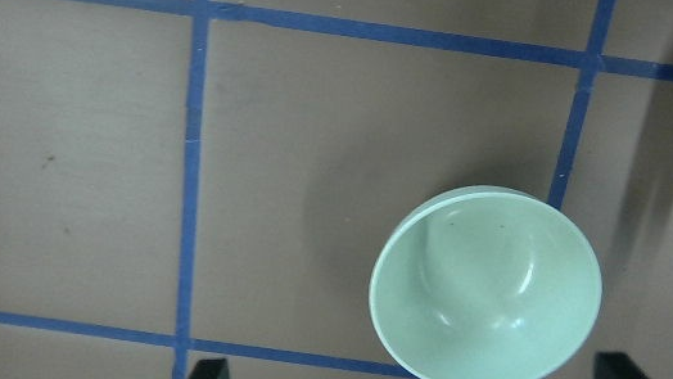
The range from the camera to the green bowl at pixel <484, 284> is 15.9 inches.
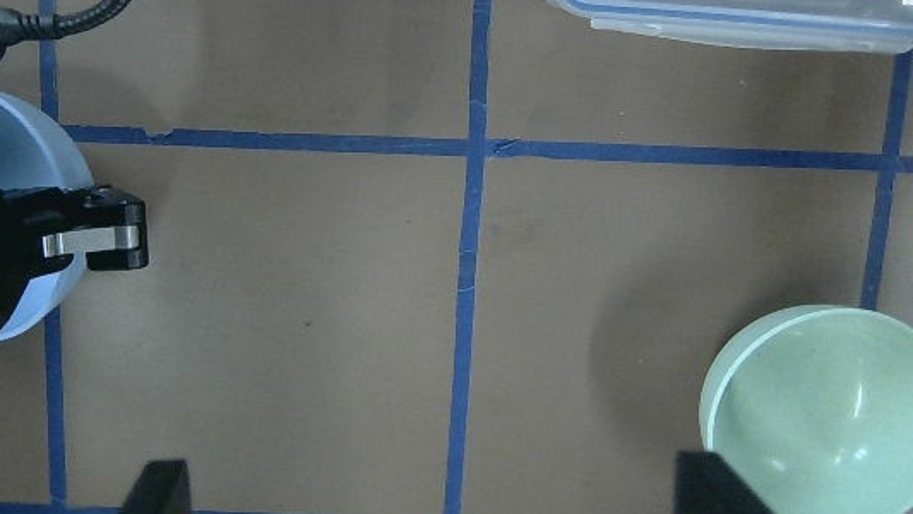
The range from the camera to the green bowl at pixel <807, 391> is 18.7 inches.
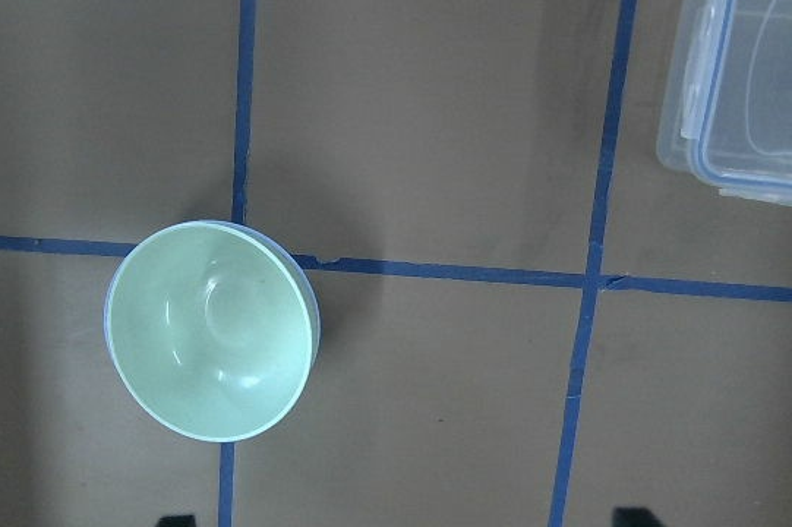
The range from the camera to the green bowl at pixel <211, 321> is 18.7 inches.
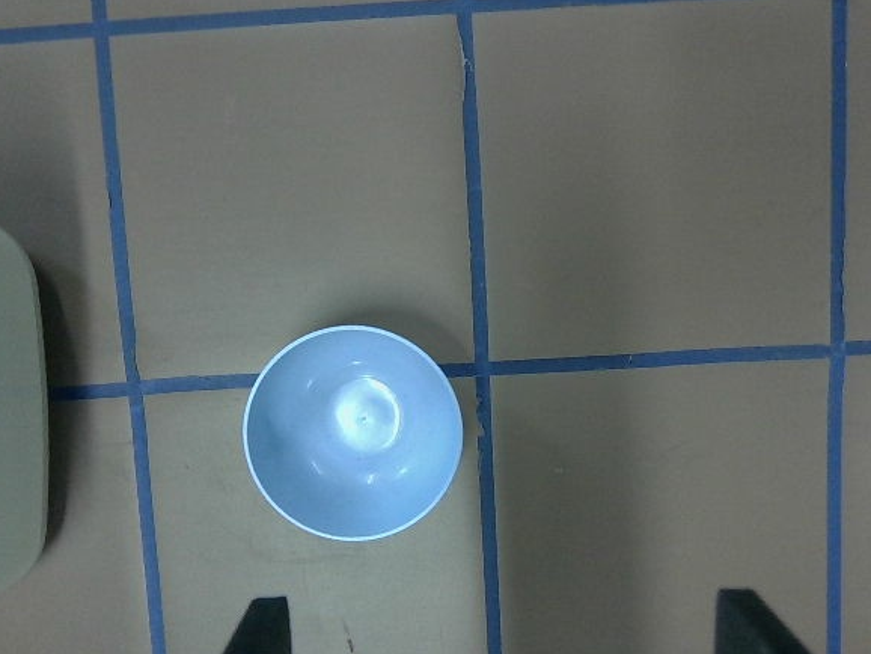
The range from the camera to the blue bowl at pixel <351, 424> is 19.0 inches.
